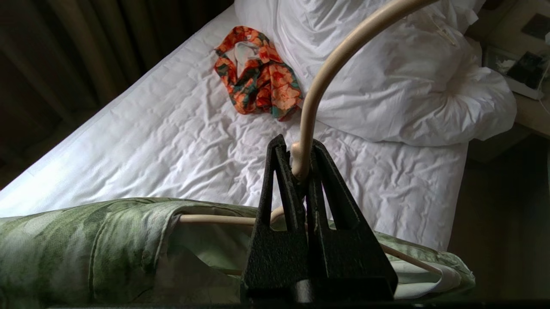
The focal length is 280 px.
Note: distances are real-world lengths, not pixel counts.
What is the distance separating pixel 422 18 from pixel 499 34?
2.704 ft

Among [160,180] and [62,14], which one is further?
[62,14]

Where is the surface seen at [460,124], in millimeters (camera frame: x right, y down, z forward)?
(617, -107, 915)

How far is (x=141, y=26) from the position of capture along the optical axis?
153.5cm

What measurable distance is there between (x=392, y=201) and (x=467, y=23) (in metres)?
0.860

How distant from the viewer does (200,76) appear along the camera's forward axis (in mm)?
1043

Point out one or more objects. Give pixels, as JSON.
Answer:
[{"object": "cream wire hanger", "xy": [316, 90]}]

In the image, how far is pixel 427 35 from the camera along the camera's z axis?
0.867 m

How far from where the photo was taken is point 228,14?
1248mm

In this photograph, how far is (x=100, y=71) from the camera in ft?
4.837

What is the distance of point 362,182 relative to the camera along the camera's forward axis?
0.875 meters

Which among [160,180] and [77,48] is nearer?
[160,180]

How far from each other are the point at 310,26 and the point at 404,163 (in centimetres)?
54.6

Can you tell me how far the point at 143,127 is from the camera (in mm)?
901

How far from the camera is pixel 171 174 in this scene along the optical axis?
826 millimetres

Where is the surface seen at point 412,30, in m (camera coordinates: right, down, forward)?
(0.417, -0.385, 0.839)

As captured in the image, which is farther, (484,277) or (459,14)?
(484,277)

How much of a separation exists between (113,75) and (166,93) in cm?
80.6
